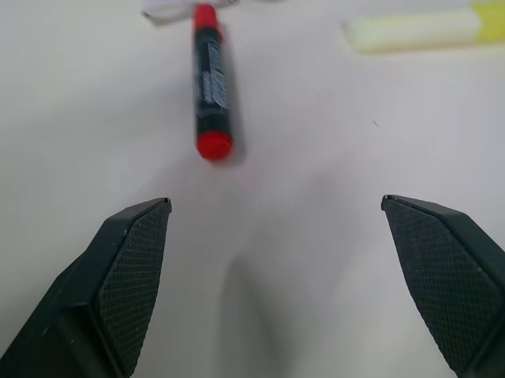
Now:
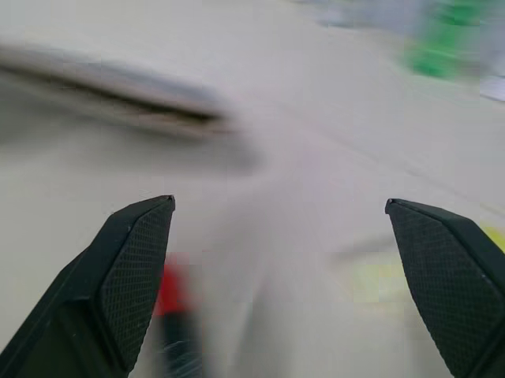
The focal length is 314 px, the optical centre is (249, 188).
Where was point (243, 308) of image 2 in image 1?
[250, 50]
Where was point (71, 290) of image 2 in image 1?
on the gripper
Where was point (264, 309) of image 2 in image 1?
[265, 51]
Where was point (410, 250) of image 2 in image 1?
on the gripper
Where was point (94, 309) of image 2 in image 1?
on the gripper
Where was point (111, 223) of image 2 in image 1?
on the gripper
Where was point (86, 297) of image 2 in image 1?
on the gripper
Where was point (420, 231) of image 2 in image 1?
on the gripper
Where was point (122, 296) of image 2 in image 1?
on the gripper
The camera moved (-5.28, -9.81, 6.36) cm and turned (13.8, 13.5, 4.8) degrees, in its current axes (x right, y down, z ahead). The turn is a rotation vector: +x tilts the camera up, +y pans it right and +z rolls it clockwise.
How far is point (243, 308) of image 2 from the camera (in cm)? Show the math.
In image 1: (250, 50)
Lens distortion: small
Corrected for the turn = (250, 50) rotated by (-13.8, -13.5, -4.8) degrees = (169, 134)
Shift in y = 134 - 308 = -174 px
Pixels from centre = 134 - 188 = -54 px
Depth = (focal length * move down - pixels from centre * move ahead) / shift = (314 * (-9.81) - (-54) * 6.36) / (-174) = (-3080.34 - (-343.44)) / (-174) = -2736.9 / (-174) = 15.7 cm
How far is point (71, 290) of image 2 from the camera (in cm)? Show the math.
In image 1: it moves with the camera, so can't triangulate
Depth by eye: about 5.6 cm
